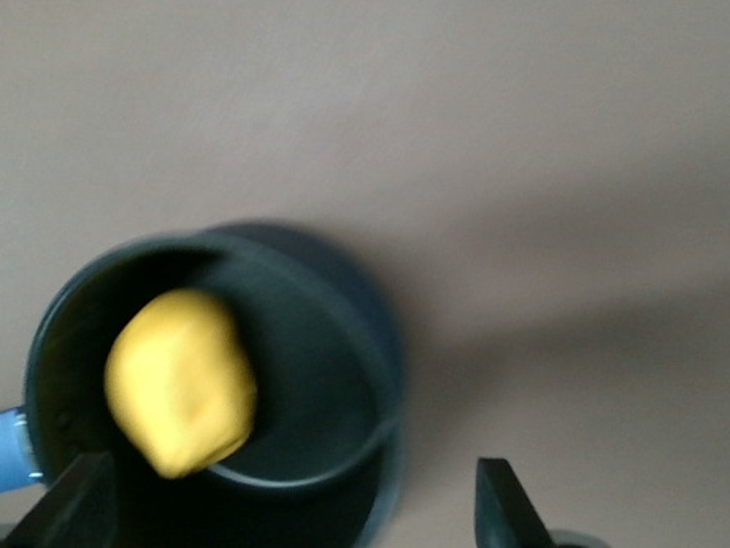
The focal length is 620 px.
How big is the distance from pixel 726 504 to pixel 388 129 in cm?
24.9

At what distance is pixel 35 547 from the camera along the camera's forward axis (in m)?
0.113

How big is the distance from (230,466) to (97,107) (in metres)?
0.213

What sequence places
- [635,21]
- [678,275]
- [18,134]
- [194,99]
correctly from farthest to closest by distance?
[18,134] > [194,99] > [678,275] > [635,21]

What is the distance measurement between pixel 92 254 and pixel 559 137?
0.260 m

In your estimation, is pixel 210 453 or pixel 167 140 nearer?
pixel 210 453

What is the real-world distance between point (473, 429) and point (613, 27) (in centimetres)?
20.7

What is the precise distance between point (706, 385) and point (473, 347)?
111mm

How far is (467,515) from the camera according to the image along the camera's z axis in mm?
340

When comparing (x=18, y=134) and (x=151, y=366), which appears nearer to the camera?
(x=151, y=366)

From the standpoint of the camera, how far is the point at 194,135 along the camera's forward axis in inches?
12.62

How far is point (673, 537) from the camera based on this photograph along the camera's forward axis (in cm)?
32.1

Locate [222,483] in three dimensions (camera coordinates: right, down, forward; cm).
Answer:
(-7.9, 11.6, 34.3)

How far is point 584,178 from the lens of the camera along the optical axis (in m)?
0.292

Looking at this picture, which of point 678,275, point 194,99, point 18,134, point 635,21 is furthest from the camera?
point 18,134

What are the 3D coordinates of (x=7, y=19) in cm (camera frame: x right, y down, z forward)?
(-19.9, -14.1, 32.5)

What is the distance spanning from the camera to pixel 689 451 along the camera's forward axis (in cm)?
31.0

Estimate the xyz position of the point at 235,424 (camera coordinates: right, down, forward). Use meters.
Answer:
(-0.064, 0.075, 0.306)

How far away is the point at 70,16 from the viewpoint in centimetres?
31.8

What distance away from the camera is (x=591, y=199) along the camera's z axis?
29.3 cm

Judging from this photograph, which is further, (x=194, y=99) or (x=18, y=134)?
(x=18, y=134)

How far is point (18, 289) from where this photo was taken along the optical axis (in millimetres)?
360
